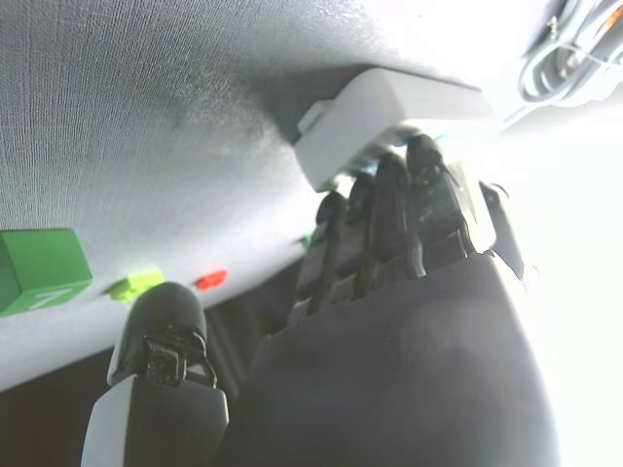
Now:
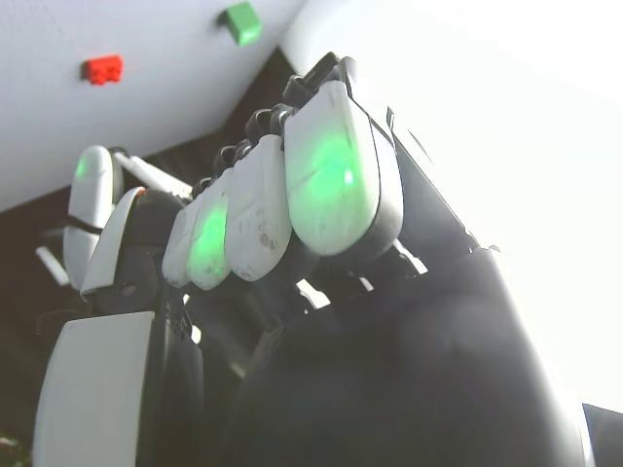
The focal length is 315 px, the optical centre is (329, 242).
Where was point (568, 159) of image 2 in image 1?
[587, 350]
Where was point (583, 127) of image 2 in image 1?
[597, 326]
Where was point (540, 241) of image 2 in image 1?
[573, 425]
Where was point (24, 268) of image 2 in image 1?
[67, 422]
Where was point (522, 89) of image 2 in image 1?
[539, 289]
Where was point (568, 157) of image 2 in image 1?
[588, 349]
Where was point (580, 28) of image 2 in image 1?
[582, 250]
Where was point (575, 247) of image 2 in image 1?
[608, 434]
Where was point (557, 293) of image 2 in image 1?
out of view
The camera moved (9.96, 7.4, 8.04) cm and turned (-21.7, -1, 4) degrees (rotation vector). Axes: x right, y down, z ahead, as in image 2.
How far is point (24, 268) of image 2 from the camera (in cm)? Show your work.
Same point in image 1: (67, 422)
Lens distortion: too large to triangulate
Depth ≈ 51.6 cm
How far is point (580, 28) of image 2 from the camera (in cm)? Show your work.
Same point in image 1: (582, 250)
Lens distortion: too large to triangulate
Depth ≈ 41.2 cm
